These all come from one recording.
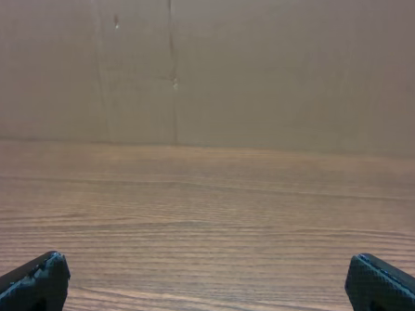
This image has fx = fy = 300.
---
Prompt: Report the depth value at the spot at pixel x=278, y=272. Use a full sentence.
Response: The image puts the spot at pixel x=278, y=272 at a depth of 32.8 cm.

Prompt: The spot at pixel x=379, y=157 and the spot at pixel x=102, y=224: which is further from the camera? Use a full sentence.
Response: Ranking the spot at pixel x=379, y=157 and the spot at pixel x=102, y=224 by depth, the farther comes out as the spot at pixel x=379, y=157.

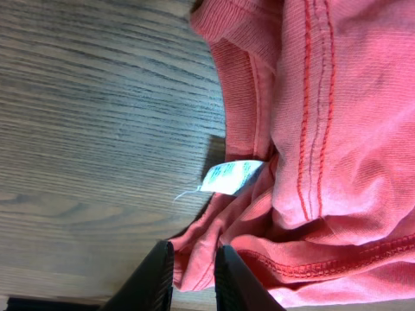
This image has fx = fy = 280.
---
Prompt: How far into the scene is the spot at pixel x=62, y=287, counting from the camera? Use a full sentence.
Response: Relative to the camera, the spot at pixel x=62, y=287 sits at a depth of 28.1 cm.

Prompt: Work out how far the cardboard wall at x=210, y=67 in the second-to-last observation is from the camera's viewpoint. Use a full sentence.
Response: The depth of the cardboard wall at x=210, y=67 in the second-to-last observation is 56.6 cm.

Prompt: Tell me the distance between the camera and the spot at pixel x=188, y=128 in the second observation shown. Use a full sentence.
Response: The image puts the spot at pixel x=188, y=128 in the second observation shown at a depth of 13.8 cm.

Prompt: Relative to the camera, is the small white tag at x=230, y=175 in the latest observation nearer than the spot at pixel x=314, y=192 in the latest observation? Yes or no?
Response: no

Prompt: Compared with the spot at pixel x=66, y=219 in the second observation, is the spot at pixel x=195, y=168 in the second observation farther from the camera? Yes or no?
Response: no

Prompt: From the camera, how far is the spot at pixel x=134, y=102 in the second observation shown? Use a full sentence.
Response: The distance between the camera and the spot at pixel x=134, y=102 in the second observation shown comes out to 12.8 cm.

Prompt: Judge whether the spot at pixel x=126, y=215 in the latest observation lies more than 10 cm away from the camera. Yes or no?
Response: yes

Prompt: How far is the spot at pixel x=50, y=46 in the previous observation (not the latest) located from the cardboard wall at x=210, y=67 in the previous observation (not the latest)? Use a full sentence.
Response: The segment joining the spot at pixel x=50, y=46 in the previous observation (not the latest) and the cardboard wall at x=210, y=67 in the previous observation (not the latest) has a length of 30.9 cm.

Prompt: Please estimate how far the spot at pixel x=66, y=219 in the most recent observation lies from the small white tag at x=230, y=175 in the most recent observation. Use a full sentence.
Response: In the real scene, the spot at pixel x=66, y=219 in the most recent observation and the small white tag at x=230, y=175 in the most recent observation are separated by 12.4 cm, point to point.

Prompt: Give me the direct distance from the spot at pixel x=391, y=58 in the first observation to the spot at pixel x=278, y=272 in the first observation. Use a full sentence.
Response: The distance separating the spot at pixel x=391, y=58 in the first observation and the spot at pixel x=278, y=272 in the first observation is roughly 43.8 cm.

